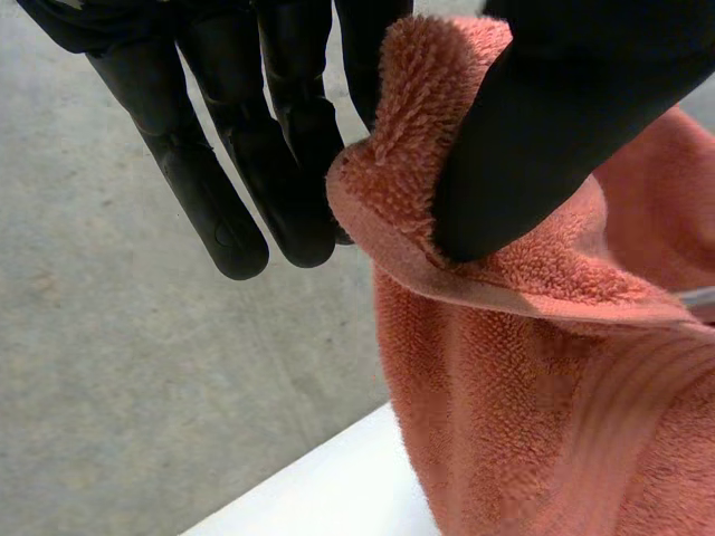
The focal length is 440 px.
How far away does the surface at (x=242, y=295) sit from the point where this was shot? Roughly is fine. Roughly 69 centimeters from the viewpoint.
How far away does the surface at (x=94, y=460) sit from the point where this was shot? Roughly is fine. Roughly 59 centimeters from the viewpoint.
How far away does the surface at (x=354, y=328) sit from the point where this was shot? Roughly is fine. Roughly 79 centimeters from the viewpoint.
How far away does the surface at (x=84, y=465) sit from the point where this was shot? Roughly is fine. Roughly 59 centimeters from the viewpoint.
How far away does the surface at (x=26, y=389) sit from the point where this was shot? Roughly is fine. Roughly 56 centimeters from the viewpoint.
